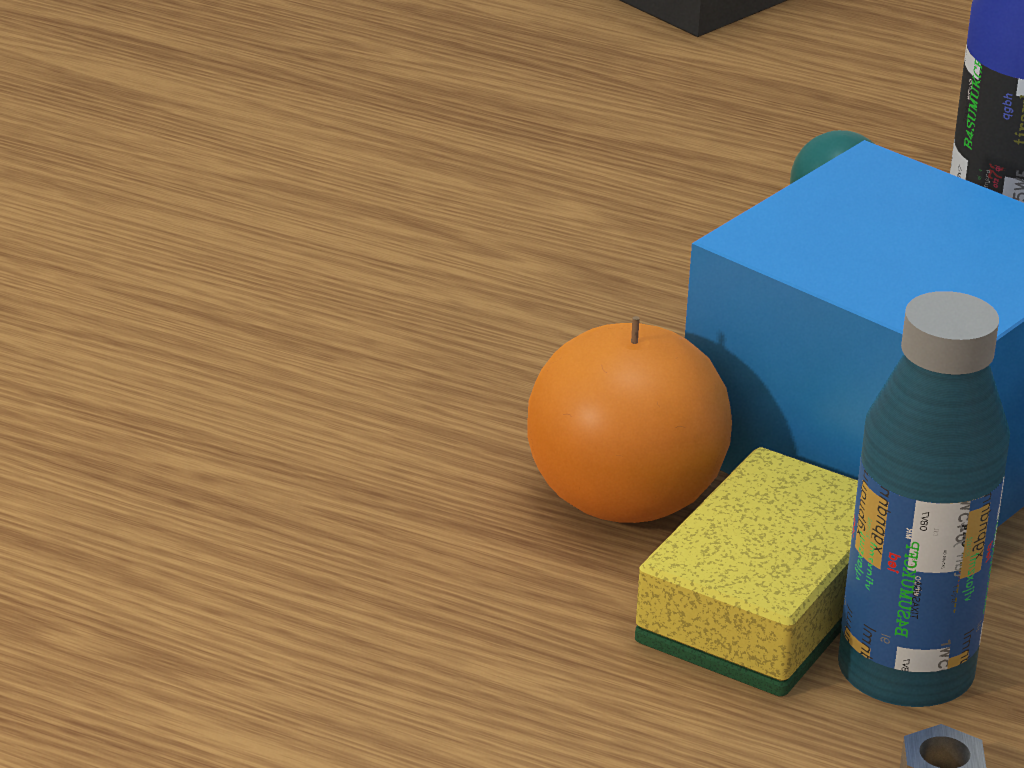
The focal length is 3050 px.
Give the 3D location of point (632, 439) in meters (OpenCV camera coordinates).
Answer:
(0.043, 0.020, 1.076)

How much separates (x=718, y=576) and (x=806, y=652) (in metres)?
0.04

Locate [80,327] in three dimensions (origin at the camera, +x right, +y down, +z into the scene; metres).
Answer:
(-0.173, -0.023, 1.221)

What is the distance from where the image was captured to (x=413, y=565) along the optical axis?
1.09 meters

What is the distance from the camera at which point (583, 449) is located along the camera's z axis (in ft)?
3.55

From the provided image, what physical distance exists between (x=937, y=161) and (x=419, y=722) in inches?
18.28

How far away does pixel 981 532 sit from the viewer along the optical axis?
1001 mm

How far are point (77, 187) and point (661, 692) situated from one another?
41.6 cm

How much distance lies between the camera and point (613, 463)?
42.48 inches

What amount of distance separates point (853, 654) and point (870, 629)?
0.64 inches

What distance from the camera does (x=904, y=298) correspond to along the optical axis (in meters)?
1.08

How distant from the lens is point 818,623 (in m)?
1.04

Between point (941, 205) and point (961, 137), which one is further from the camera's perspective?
point (961, 137)

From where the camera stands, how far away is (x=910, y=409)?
3.218 ft

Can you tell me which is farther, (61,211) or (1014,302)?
(61,211)

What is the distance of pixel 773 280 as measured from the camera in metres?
1.09

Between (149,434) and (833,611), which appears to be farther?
(149,434)

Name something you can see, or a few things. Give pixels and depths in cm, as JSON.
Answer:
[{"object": "bottle", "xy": [927, 509], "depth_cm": 99.0}]
